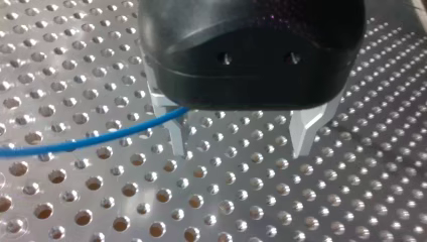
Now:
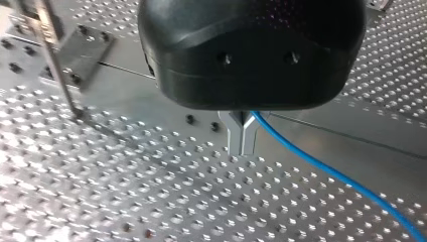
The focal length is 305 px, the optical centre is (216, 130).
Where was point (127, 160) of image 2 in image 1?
out of view
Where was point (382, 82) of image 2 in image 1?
out of view
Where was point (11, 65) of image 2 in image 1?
out of view
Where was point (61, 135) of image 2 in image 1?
out of view
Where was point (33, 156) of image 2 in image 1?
out of view
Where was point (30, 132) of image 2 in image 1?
out of view
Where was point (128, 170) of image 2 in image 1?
out of view
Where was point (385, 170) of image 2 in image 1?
out of view
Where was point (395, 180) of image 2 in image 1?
out of view
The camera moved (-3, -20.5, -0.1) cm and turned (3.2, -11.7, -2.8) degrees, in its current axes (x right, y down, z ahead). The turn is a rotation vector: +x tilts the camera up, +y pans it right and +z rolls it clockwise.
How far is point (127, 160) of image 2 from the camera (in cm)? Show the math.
Match in image 1: out of view, so can't triangulate
Estimated depth: about 31.4 cm
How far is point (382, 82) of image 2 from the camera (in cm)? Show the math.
Match in image 1: out of view, so can't triangulate
Estimated depth: about 44.7 cm
